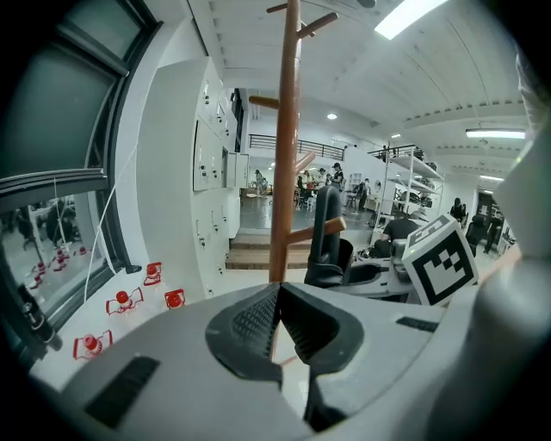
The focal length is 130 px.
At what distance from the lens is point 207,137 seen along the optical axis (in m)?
0.747

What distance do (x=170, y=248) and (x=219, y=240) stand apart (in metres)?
0.547

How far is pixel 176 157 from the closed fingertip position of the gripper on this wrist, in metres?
0.826

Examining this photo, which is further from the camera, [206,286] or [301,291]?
[206,286]

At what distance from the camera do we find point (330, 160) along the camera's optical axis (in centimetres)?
465.6

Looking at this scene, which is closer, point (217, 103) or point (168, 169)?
point (168, 169)

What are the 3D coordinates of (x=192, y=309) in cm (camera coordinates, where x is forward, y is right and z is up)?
(6.2, -5.2, -5.6)

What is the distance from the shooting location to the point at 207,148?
762mm

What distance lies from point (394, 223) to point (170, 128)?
99.75 inches

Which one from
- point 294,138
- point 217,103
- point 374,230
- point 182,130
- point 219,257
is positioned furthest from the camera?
point 374,230

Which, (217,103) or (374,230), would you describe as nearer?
(217,103)

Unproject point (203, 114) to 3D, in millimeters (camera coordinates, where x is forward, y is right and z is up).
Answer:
(611, -449, 646)

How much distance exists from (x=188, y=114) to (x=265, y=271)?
64.83 inches

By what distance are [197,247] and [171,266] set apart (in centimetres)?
26.0

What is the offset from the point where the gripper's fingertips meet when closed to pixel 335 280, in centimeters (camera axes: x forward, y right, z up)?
(4.8, 7.2, -3.1)

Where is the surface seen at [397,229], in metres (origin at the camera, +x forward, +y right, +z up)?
(1.403, 1.662, -0.152)

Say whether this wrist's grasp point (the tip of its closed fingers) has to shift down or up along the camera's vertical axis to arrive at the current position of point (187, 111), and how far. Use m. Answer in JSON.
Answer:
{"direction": "up", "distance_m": 0.649}

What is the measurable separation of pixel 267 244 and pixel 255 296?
1.827m

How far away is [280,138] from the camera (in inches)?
6.23

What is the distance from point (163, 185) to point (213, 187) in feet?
1.346

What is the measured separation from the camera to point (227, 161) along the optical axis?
54.45 inches

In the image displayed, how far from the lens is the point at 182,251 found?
711mm

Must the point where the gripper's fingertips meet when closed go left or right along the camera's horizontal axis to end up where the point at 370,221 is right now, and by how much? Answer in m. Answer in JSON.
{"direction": "right", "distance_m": 2.270}

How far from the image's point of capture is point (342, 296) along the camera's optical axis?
0.071m

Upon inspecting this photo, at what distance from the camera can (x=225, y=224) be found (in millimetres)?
1487

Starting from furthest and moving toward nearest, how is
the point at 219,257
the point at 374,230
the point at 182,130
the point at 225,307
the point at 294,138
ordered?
the point at 374,230, the point at 219,257, the point at 182,130, the point at 294,138, the point at 225,307

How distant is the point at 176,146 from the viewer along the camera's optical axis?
55.8 cm
